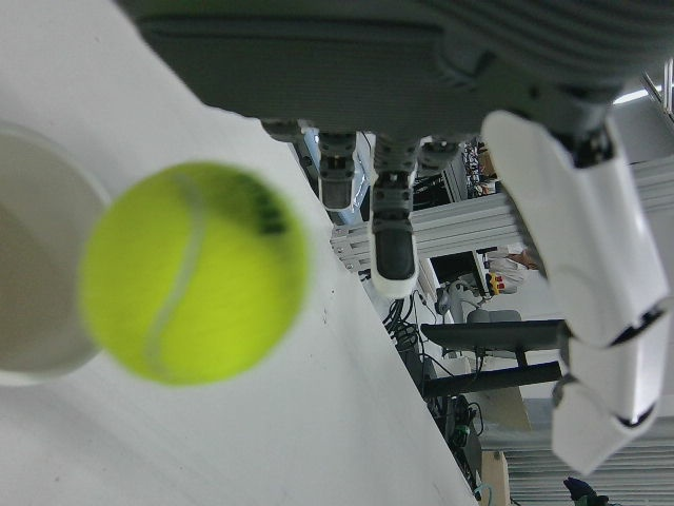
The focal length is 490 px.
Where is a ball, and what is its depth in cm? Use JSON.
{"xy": [195, 263], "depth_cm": 13.6}
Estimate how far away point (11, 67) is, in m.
0.281
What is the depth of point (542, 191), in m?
0.078
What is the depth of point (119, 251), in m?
0.140
